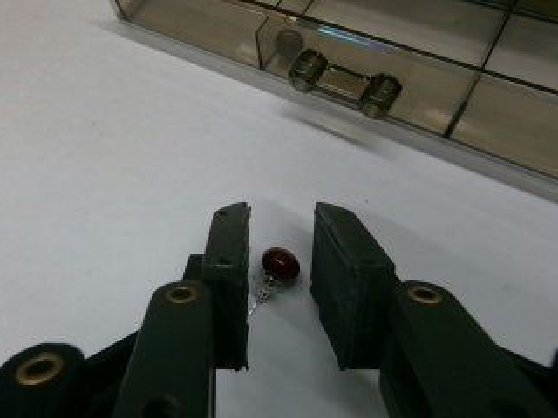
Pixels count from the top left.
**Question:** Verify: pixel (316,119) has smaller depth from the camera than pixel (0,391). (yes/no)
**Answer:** No

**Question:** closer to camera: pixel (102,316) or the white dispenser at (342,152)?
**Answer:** This photo doesn't show any white dispenser.

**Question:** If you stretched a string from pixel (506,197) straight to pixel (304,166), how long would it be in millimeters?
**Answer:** Approx. 62 millimeters

